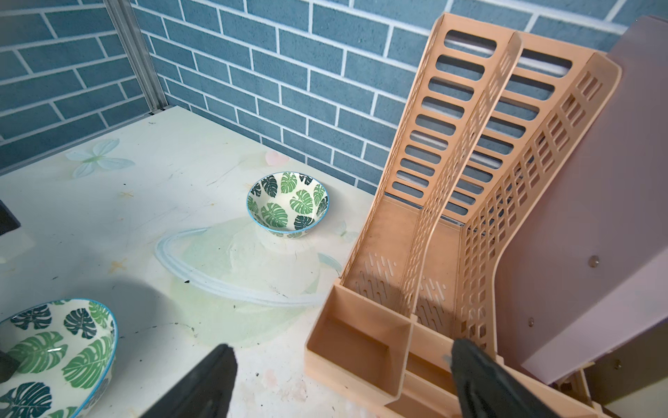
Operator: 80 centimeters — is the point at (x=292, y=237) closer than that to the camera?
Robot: yes
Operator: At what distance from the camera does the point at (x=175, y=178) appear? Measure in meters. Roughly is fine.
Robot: 0.44 meters
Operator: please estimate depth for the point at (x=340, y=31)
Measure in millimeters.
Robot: 355 millimeters
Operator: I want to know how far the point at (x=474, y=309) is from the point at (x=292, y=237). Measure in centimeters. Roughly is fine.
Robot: 27 centimeters
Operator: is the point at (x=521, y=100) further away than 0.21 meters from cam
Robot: yes
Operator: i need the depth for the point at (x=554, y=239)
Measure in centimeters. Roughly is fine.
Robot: 22 centimeters
